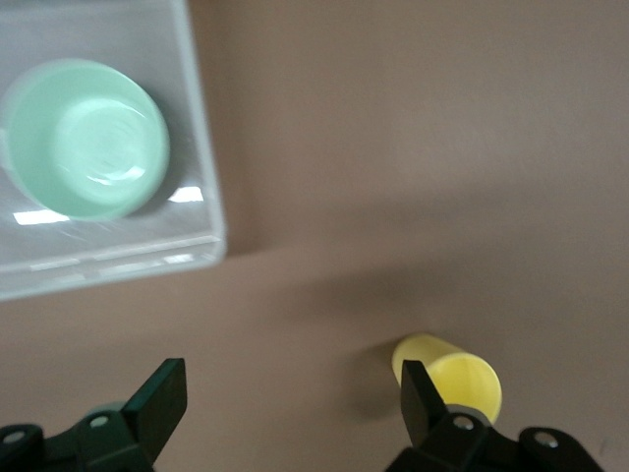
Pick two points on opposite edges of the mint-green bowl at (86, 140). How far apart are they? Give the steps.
Real span: about 12.7 cm
Edge pixels: (85, 60), (85, 220)
Span in pixels = 220 - 60 = 160 px
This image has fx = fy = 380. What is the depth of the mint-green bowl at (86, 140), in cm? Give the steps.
Depth = focal length * real span / span in pixels = 380 * 12.7 / 160 = 30.2 cm
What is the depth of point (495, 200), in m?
0.38
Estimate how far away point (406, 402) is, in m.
0.14
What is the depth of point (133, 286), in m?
0.35
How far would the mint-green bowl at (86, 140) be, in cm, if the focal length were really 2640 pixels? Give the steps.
Depth = focal length * real span / span in pixels = 2640 * 12.7 / 160 = 209.6 cm
